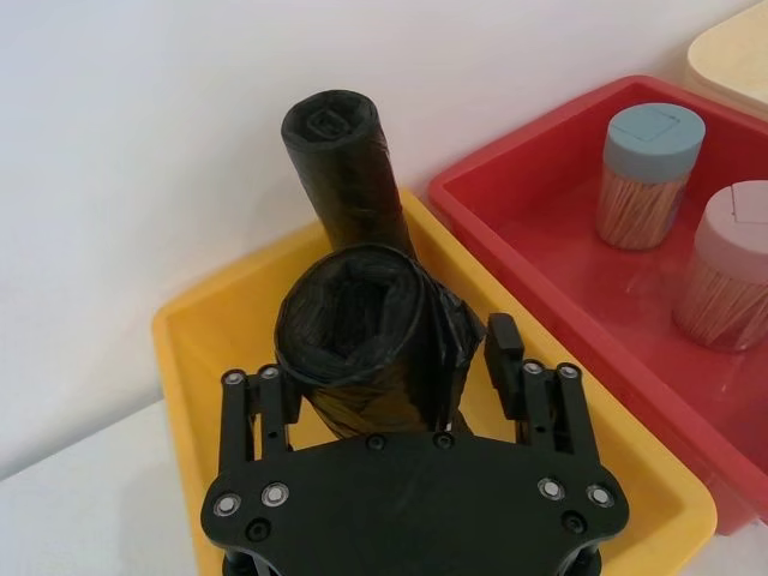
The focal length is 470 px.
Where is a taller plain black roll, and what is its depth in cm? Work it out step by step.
Pixel: (334, 141)
Opposite edges: (306, 190), (390, 167)
Size in the image = √((390 − 306)² + (190 − 167)²) = 87 px
Real size ≈ 3.9 cm
Depth = focal length × real size / size in the image = 470 × 3.9 / 87 = 21.1 cm
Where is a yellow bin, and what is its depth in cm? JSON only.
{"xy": [214, 329], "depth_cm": 29.3}
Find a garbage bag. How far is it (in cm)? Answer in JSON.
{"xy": [377, 342], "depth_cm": 13.3}
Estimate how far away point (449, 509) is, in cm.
9.9
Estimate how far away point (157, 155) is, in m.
0.24
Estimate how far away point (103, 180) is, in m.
0.23
